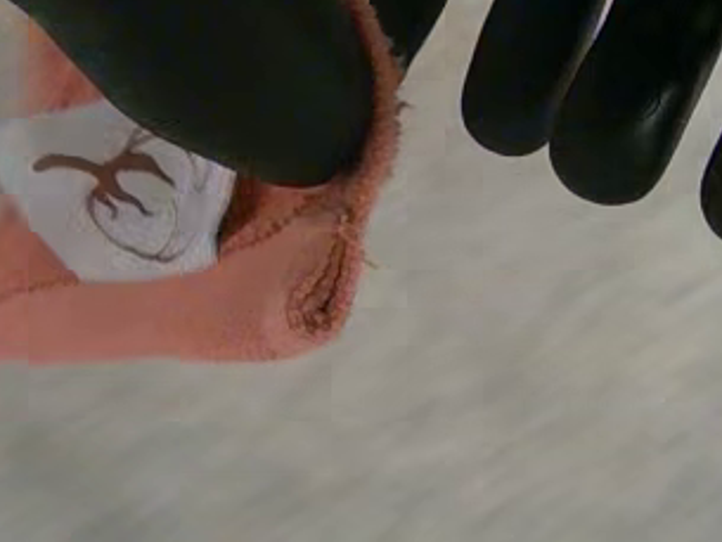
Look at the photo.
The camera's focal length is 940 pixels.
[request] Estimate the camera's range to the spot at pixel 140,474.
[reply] About 58.6 centimeters.
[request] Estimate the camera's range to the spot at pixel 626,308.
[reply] About 58.5 centimeters.
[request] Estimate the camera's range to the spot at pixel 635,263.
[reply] About 58.4 centimeters.
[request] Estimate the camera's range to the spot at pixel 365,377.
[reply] About 58.5 centimeters.
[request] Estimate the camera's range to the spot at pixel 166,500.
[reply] About 58.6 centimeters.
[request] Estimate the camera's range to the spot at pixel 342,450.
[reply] About 58.7 centimeters.
